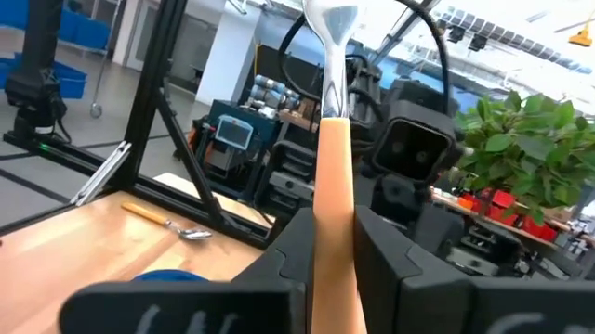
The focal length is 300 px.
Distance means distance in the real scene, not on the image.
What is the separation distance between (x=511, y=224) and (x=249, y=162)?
2824 millimetres

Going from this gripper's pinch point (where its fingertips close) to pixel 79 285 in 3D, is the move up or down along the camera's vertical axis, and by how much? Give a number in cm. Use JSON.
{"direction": "down", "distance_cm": 13.5}

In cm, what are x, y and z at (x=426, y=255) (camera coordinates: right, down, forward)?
(2.9, 2.0, 6.8)

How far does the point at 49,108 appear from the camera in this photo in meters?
0.669

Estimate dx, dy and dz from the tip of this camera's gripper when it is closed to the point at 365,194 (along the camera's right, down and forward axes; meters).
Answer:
(0.036, 0.000, 0.100)

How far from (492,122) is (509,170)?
0.071 meters

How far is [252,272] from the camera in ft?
0.202

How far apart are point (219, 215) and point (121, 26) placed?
5.671 metres

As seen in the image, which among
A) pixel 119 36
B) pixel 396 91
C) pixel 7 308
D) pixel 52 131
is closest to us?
pixel 396 91

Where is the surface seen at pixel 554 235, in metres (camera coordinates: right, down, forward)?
(2.649, 0.698, 3.085)

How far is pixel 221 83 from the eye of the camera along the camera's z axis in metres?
5.130

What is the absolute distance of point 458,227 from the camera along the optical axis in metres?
0.201

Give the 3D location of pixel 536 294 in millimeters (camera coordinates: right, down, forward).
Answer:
(27, 15, 34)

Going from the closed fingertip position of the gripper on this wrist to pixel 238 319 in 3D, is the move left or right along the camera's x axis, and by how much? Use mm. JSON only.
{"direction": "left", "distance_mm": 18}

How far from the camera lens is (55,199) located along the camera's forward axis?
1.773 feet

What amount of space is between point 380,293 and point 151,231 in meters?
0.581

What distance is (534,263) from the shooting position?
351.4 cm

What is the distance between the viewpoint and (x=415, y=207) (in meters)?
0.214

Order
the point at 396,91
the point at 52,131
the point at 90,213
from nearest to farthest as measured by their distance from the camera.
the point at 396,91, the point at 90,213, the point at 52,131

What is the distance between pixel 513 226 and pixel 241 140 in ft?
9.678

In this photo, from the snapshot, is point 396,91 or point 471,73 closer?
point 396,91

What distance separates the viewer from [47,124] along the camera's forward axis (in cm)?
68.3

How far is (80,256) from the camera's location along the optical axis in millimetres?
437

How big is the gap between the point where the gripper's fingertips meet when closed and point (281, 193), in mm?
120

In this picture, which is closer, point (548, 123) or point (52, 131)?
point (548, 123)

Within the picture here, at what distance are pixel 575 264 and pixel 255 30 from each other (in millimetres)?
5210

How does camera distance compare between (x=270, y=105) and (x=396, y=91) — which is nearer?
(x=396, y=91)
